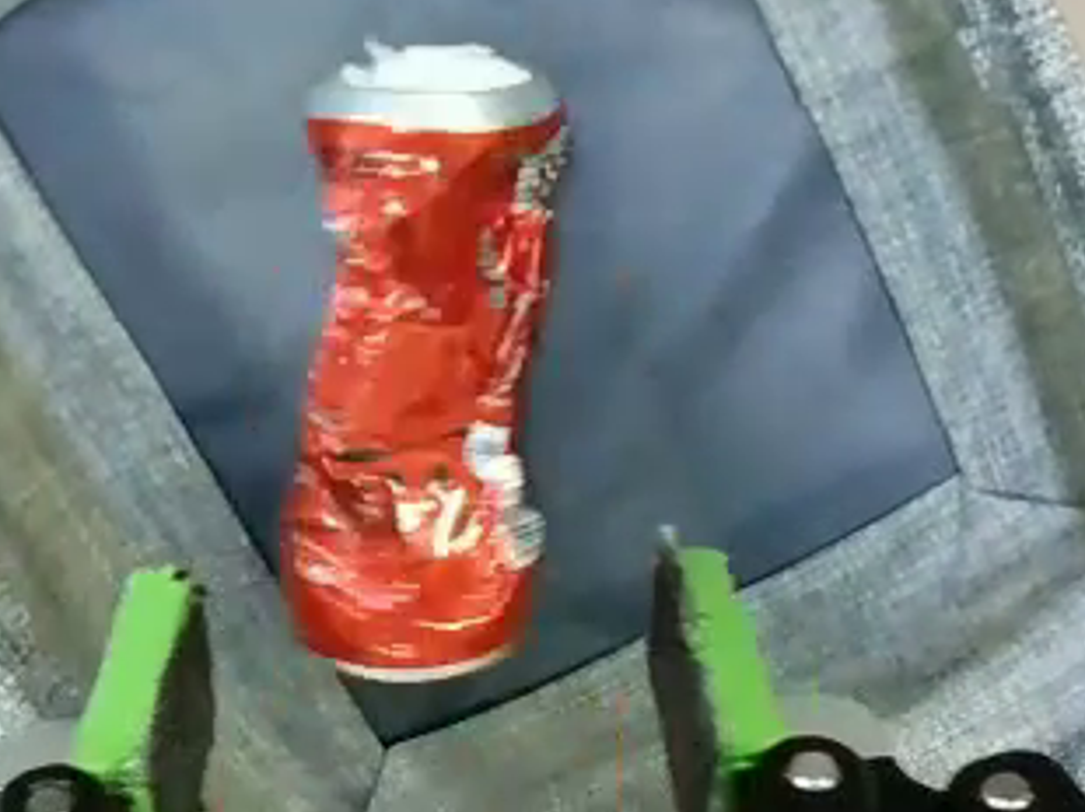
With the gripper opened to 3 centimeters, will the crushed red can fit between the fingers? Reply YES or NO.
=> NO.
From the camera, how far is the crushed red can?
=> 23.5 centimeters.
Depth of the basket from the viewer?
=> 25.6 centimeters.
